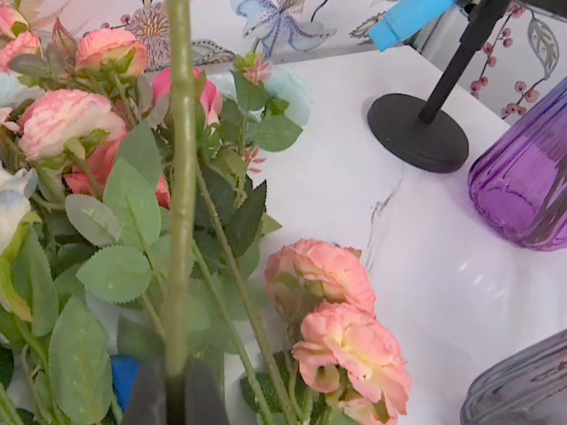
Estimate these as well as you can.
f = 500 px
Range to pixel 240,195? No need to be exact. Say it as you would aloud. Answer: thirty-nine centimetres
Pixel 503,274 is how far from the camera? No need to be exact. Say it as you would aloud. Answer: fifty-two centimetres
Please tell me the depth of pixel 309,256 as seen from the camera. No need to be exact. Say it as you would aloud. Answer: thirty-five centimetres
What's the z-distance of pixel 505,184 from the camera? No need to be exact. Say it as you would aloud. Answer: fifty-three centimetres
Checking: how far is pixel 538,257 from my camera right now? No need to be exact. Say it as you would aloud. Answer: fifty-five centimetres
